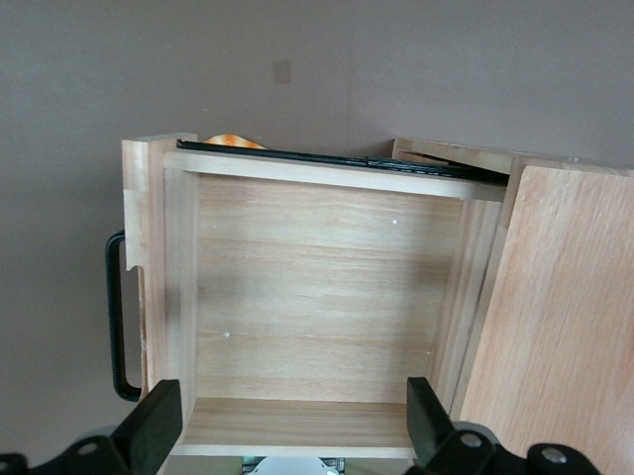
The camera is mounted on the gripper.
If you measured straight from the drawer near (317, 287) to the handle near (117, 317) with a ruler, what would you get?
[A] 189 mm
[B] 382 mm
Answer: [A] 189 mm
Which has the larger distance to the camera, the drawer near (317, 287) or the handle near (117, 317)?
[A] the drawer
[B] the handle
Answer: [A] the drawer
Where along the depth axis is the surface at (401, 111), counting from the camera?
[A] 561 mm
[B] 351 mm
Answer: [A] 561 mm
